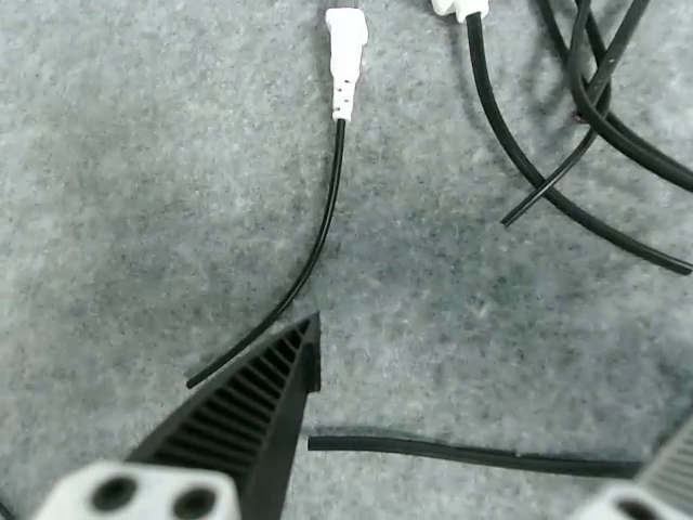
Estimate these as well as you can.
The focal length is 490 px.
The distance from the camera to the surface at 282,457 is 10.1 centimeters.
The distance from the camera to the loose plug @ 344,33 is 18.0 centimeters.
The distance from the camera to the surface at 326,439 is 18.4 centimeters.
